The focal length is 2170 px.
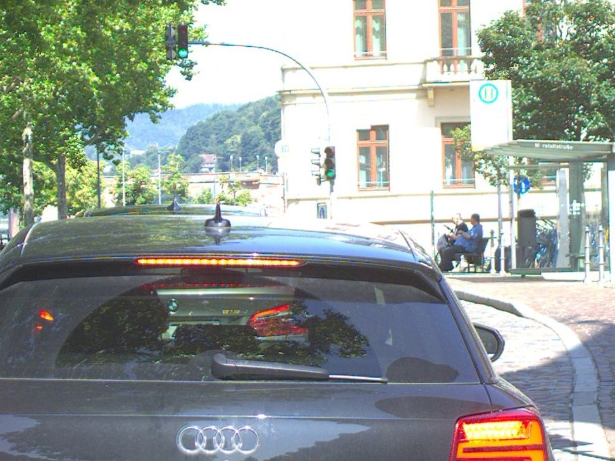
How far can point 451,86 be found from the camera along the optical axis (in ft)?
223

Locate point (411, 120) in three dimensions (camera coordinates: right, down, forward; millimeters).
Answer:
(3309, -3462, 68979)

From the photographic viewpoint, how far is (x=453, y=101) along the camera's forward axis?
2708 inches

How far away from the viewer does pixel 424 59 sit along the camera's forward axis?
6890cm

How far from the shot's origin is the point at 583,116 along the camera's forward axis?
142ft

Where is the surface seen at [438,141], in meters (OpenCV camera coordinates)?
(4.13, -2.81, 68.92)

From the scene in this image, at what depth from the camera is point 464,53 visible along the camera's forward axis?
227 feet

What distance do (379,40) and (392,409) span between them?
212ft

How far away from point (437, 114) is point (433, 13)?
316 cm

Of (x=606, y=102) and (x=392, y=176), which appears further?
(x=392, y=176)

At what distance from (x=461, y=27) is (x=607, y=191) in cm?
2972

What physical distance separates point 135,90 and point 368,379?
7437cm

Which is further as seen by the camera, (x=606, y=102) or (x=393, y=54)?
(x=393, y=54)

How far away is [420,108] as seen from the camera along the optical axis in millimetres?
68953

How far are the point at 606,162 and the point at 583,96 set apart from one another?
7.28 metres

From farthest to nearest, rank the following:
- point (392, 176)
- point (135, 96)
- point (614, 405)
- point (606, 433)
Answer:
point (135, 96), point (392, 176), point (614, 405), point (606, 433)

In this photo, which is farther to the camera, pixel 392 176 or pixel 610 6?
pixel 392 176

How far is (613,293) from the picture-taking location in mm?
30095

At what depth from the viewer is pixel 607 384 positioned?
17456 mm

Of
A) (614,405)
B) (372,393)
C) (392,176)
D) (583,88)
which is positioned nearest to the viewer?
(372,393)

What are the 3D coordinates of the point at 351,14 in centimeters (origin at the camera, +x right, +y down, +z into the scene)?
(141, -683, 6917)

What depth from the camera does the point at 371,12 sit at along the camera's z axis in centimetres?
6916

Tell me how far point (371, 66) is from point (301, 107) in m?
2.63
